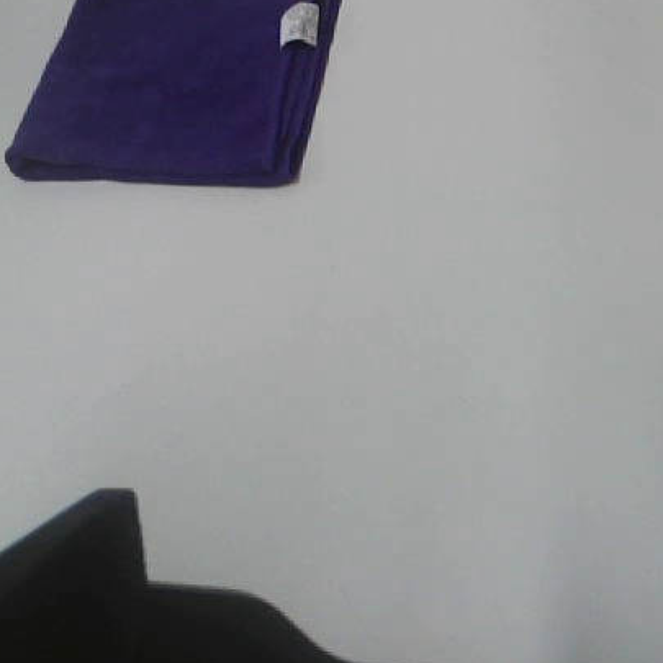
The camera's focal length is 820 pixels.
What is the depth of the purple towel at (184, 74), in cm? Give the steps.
Physical size ≈ 16.3 cm
Opposite edges: (45, 71), (322, 78)
Apparent size = √((322 − 45)² + (78 − 71)²) = 277 px
Distance from the camera = focal length × physical size / apparent size = 820 × 16.3 / 277 = 48.3 cm
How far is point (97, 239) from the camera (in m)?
0.44
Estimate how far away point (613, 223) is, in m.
0.43
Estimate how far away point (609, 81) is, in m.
0.48
